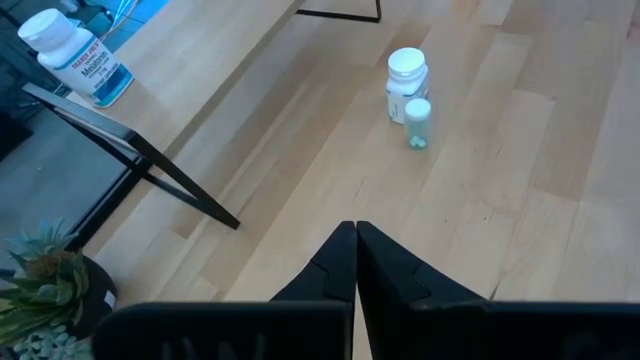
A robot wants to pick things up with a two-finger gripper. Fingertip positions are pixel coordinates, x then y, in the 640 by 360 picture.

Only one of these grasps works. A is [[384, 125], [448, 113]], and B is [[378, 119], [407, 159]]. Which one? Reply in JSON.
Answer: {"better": "A", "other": "misses"}

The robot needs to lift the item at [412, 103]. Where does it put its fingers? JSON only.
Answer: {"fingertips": [[395, 127], [439, 124]]}

